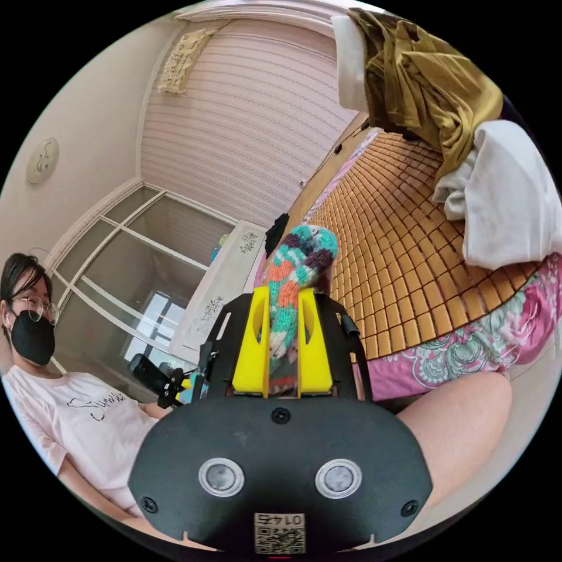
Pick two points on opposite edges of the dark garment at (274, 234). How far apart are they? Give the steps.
Actual size ~ 47.7 cm
Edges: (265, 249), (287, 213)
Size in the image = sqrt((287 - 265)**2 + (249 - 213)**2) = 42 px
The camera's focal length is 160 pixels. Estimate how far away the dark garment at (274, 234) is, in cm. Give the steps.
Depth = focal length * actual size / size in the image = 160 * 47.7 / 42 = 181.7 cm
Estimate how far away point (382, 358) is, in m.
0.219
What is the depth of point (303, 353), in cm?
7.2
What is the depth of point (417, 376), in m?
0.164
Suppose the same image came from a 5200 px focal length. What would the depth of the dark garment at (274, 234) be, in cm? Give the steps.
Depth = focal length * actual size / size in the image = 5200 * 47.7 / 42 = 5905.7 cm
